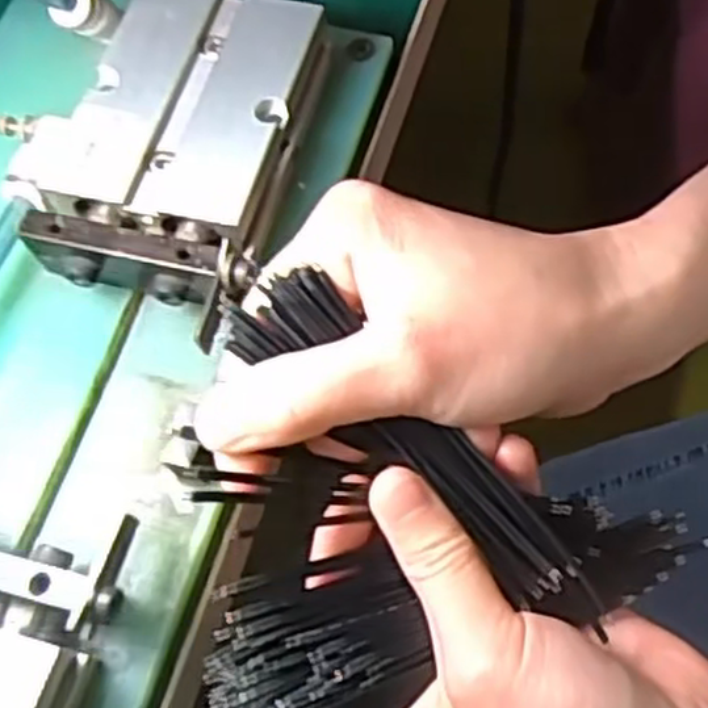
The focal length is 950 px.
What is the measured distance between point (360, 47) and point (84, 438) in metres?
0.137

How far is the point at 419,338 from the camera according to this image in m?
0.211

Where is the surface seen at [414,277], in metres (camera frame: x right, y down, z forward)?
(0.015, -0.018, 0.220)

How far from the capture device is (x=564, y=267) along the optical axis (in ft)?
0.738

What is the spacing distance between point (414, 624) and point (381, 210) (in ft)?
0.333

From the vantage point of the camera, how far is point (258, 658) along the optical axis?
8.99 inches

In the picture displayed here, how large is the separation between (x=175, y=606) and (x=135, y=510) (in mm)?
26

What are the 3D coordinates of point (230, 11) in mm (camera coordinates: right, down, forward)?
(-34, -98, 278)

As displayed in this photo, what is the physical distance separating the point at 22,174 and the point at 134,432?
0.074 metres

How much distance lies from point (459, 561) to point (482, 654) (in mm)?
23

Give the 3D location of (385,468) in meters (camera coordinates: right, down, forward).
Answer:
(0.008, 0.027, 0.229)

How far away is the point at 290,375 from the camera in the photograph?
0.719 ft

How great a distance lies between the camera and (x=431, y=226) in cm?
23.1

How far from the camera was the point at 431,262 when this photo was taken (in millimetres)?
224

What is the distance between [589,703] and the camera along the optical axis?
8.00 inches

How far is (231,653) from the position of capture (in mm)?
229

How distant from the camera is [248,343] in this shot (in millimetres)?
228

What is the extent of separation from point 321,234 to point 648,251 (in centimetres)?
8.1
